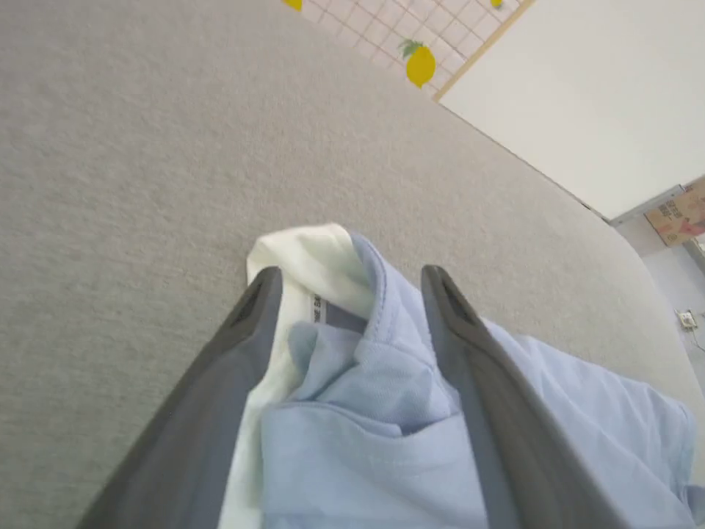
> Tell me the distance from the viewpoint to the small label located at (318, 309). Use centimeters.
19.1 centimeters
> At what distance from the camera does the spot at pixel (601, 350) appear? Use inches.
14.2 inches
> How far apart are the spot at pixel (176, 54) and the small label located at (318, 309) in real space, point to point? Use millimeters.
184 millimeters
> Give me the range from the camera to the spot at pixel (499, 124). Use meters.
1.219 meters
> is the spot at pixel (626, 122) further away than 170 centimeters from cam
No
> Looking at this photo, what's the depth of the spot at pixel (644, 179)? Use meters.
1.424 meters
